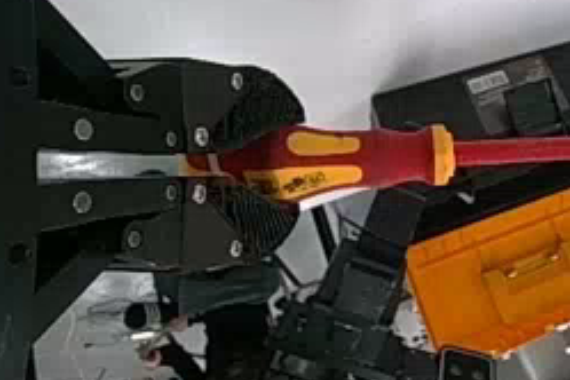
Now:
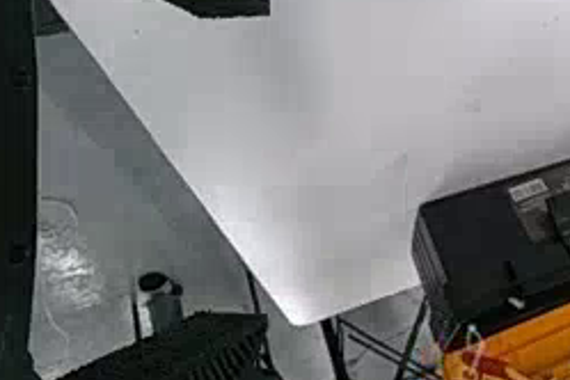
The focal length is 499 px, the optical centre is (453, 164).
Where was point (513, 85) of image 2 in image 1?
out of view
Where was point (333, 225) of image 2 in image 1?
hidden
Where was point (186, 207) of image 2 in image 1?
hidden
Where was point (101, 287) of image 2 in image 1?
hidden
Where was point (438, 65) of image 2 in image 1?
out of view
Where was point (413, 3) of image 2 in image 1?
out of view
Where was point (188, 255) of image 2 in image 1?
hidden
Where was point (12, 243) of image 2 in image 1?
on the gripper
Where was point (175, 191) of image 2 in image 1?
hidden
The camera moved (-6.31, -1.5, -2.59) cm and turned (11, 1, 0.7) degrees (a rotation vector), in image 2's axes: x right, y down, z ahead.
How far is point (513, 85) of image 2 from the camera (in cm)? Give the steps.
Same point in image 1: out of view, so can't triangulate
Estimated depth ~ 46.1 cm
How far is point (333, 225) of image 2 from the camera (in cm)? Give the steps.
Same point in image 1: hidden, so can't triangulate
Estimated depth ~ 55.3 cm
